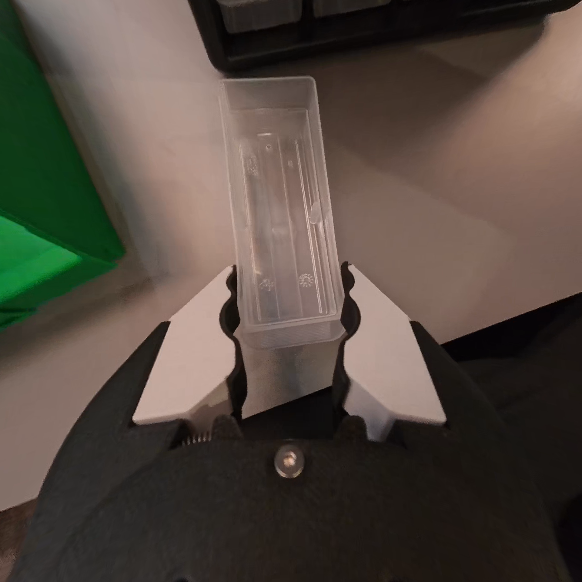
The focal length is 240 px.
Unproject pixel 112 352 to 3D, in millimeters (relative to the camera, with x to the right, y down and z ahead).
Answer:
(-133, 45, 181)

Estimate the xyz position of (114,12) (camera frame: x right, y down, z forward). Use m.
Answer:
(-0.144, -0.226, 0.199)

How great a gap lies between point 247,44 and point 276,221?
127 millimetres

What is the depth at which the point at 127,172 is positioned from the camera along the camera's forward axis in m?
0.190

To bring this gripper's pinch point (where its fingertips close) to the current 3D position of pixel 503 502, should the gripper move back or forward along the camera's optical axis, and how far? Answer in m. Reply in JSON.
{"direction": "back", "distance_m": 0.105}

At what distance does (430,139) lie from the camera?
0.182 metres

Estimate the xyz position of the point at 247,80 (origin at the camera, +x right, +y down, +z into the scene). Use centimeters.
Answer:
(-2.8, -13.6, 15.7)

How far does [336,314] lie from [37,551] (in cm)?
13.1

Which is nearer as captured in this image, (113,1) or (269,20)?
(269,20)

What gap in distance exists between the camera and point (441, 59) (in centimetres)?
18.6

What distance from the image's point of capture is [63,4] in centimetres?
20.1

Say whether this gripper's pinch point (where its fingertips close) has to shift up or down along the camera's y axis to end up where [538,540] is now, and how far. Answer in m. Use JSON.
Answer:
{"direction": "down", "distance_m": 0.059}

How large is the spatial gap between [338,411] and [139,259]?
18.5cm

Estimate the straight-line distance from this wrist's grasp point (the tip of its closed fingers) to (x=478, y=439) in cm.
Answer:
11.6

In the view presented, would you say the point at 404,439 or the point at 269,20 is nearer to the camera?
the point at 404,439

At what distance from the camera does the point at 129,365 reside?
0.074 m

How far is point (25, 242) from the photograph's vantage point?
0.188m

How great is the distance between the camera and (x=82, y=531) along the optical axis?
41 mm

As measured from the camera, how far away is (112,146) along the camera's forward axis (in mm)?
192

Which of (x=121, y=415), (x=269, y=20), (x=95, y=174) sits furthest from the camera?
(x=95, y=174)

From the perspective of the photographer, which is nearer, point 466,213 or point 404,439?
point 404,439

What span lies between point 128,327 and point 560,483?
0.318 metres

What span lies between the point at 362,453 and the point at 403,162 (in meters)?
0.198

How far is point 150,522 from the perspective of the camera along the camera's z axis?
4.1 cm

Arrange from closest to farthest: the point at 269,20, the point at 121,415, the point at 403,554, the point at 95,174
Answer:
the point at 403,554 < the point at 121,415 < the point at 269,20 < the point at 95,174

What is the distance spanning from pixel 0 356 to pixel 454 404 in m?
0.288

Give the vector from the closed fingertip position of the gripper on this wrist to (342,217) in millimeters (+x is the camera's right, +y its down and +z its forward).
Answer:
(39, -39, 30)
